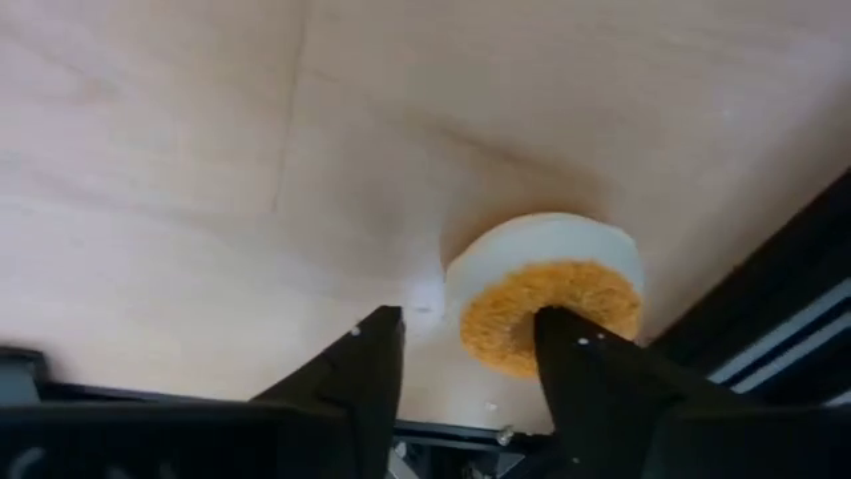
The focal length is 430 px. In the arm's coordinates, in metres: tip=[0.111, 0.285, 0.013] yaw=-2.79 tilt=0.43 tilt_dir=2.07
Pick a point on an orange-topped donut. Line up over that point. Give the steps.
Orange-topped donut: pixel (548, 298)
Spot straight below the gripper: (471, 317)
Gap right in the image ≈ 0.017 m
Gap up in the image ≈ 0.011 m
Image right, in the arm's axes = (cos(yaw), sin(yaw)) = (cos(-2.79), sin(-2.79)) = (-0.939, -0.344)
Image up, in the arm's axes = (-sin(yaw), cos(yaw)) = (0.344, -0.939)
Move = gap right × image right + gap up × image up = 0.017 × (-0.939, -0.344) + 0.011 × (0.344, -0.939) = (-0.012, -0.016) m
New position = tip + move = (0.111, 0.285) + (-0.012, -0.016) = (0.099, 0.269) m
Distance to move = √((-0.012)² + (-0.016)²) = 0.02000 m
Lined up before the move (within 0.02 m)? 0.02000 ≥ 0.02, so no
